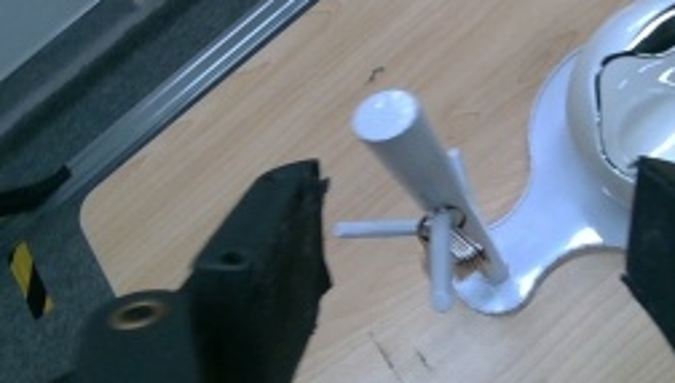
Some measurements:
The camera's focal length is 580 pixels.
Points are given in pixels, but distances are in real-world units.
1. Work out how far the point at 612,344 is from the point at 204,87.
1109 mm
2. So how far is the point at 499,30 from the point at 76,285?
1124 mm
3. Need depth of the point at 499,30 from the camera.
449 mm
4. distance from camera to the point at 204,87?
1308 mm
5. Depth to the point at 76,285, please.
1296 mm
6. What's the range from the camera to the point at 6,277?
1372 mm
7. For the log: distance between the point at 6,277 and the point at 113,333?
1482 mm
